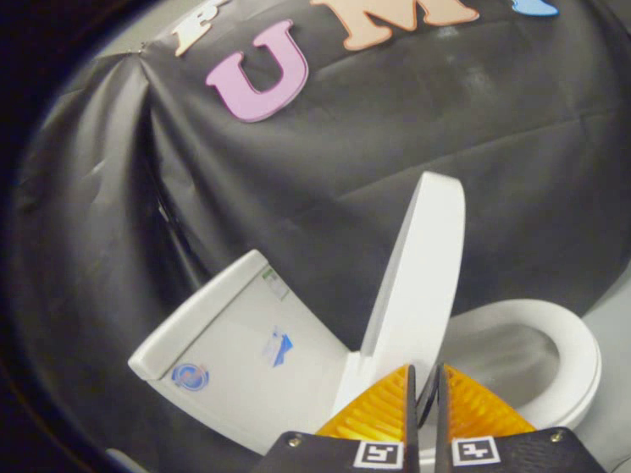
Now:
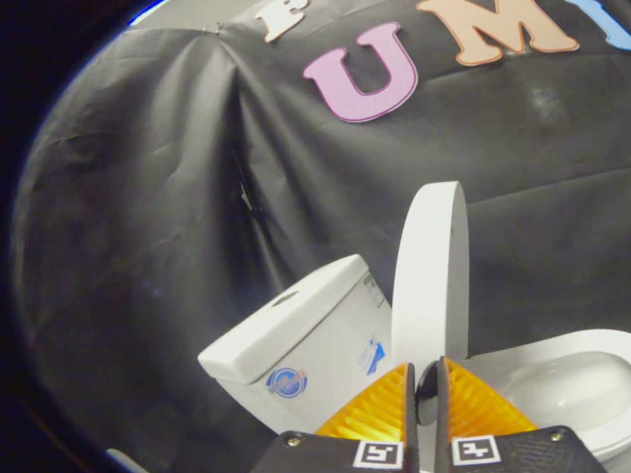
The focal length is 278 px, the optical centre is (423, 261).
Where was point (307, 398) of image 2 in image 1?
[213, 390]
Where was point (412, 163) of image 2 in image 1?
[309, 153]
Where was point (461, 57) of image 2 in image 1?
[348, 43]
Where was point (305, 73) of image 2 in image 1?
[207, 80]
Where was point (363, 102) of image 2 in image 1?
[259, 101]
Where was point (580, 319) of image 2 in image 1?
[506, 289]
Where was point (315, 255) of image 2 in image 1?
[230, 256]
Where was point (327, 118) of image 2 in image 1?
[228, 121]
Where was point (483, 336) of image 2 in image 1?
hidden
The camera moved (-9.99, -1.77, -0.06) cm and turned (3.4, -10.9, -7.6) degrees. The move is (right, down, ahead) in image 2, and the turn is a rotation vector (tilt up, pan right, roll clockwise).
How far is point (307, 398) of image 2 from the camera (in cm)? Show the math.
Same point in image 1: (213, 390)
Lens distortion: too large to triangulate
Depth ≈ 27.1 cm
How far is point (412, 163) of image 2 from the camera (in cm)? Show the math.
Same point in image 1: (309, 153)
Lens distortion: too large to triangulate
Depth ≈ 67.1 cm
